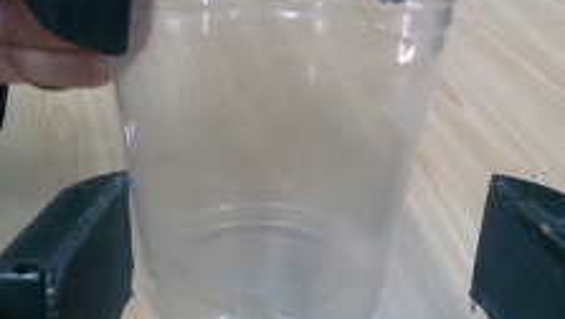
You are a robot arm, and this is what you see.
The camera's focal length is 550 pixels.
(1) Is point (87, 94) farther from the camera than point (143, 13)? (yes/no)
Solution: yes
(2) From where the camera stands, is point (492, 56) or point (457, 292) closer? Tell me briefly.
Solution: Point (457, 292), by the look of it.
(3) How far is point (196, 107) from me, looking through this camera? Answer in a sentence.
Solution: Point (196, 107) sits about 9.5cm away.
(4) From the camera, how far is point (51, 122)? Tell me briefly.
Solution: 37.6cm, roughly.
(5) Estimate depth: point (51, 274). Tell me briefly.
Solution: Roughly 6.6cm from the viewpoint.
(6) Judging from the image, how far is point (143, 13) from point (51, 274)? Answer in a sentence.
Solution: It comes to 4.4cm.
